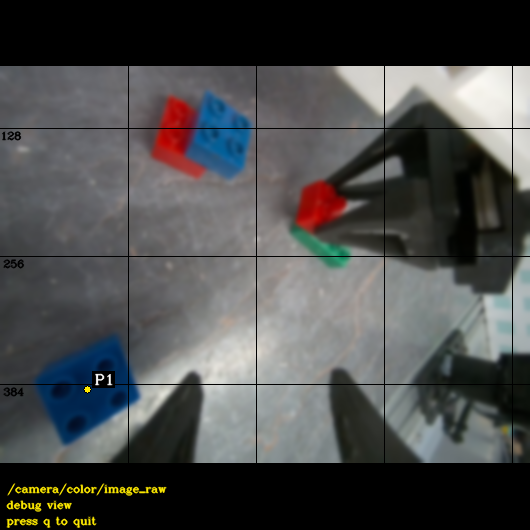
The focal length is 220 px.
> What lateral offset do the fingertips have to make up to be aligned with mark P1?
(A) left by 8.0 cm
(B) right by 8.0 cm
(A)
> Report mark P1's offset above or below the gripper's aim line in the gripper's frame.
down by 0.6 cm
